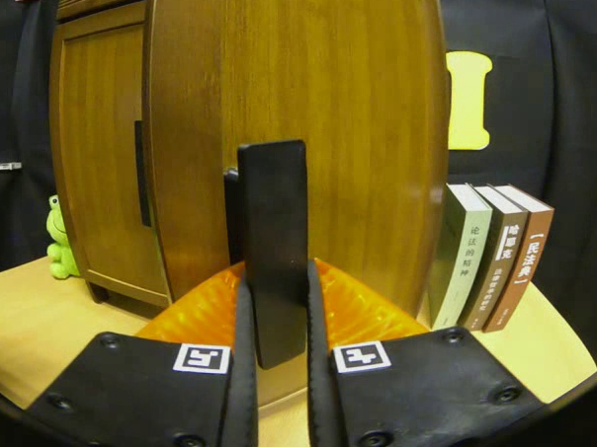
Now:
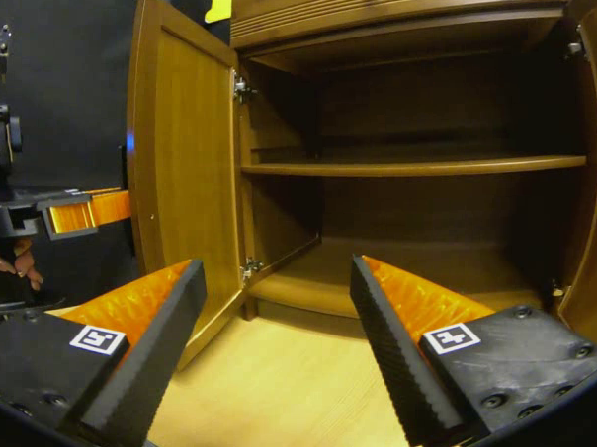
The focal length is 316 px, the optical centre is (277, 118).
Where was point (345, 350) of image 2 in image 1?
hidden
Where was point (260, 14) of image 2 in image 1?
out of view
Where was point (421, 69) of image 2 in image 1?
hidden
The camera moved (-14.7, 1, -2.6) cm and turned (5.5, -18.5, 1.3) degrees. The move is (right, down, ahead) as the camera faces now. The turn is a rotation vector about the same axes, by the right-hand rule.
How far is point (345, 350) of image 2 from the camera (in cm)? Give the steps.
Same point in image 1: hidden, so can't triangulate
Depth by eye ≈ 40.7 cm
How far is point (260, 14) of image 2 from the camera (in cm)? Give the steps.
Same point in image 1: out of view, so can't triangulate
Depth by eye ≈ 54.5 cm
